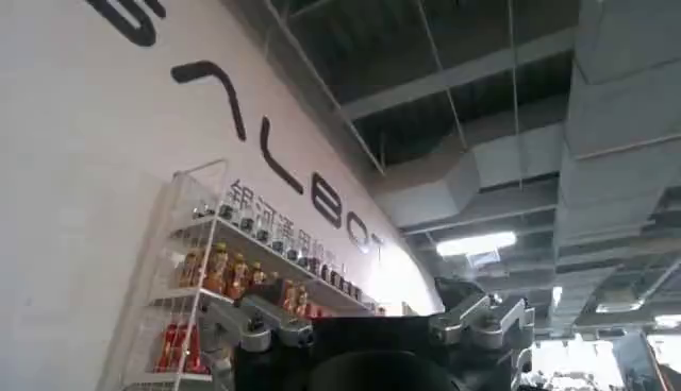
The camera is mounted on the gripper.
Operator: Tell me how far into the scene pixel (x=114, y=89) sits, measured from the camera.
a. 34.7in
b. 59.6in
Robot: b
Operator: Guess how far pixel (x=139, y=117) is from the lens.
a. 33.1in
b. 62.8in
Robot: b
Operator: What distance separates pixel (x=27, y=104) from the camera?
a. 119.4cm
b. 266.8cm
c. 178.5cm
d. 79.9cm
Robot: a
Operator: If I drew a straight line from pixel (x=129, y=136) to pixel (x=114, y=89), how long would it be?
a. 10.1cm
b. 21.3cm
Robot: b
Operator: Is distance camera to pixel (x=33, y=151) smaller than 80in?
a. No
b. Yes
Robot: b
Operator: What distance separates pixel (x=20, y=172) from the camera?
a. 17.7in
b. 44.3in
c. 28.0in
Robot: b
